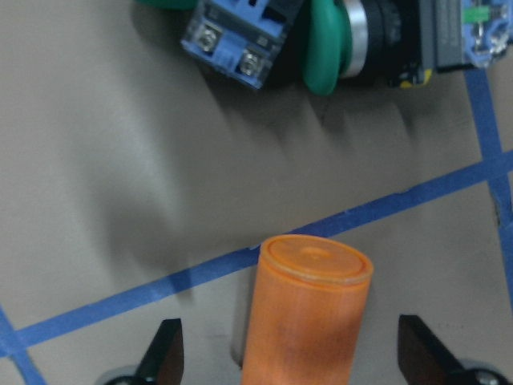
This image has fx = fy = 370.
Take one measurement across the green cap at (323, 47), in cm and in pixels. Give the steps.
True size ≈ 1.4 cm
Endpoints: (308, 45), (345, 50)
Size in pixels = √((345 − 308)² + (50 − 45)²) = 37 px
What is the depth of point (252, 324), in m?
0.157
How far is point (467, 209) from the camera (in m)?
0.180
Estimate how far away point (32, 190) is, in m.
0.160
